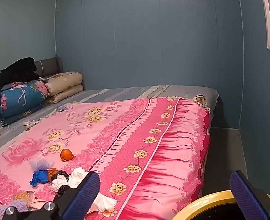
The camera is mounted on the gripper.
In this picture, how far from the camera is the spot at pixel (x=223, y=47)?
approx. 137.6 cm
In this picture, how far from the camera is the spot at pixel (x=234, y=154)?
approx. 115.7 cm
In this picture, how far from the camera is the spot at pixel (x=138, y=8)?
approx. 166.2 cm
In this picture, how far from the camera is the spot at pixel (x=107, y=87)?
approx. 220.0 cm
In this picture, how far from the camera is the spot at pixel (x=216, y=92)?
approx. 147.9 cm
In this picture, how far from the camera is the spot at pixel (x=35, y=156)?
approx. 66.1 cm
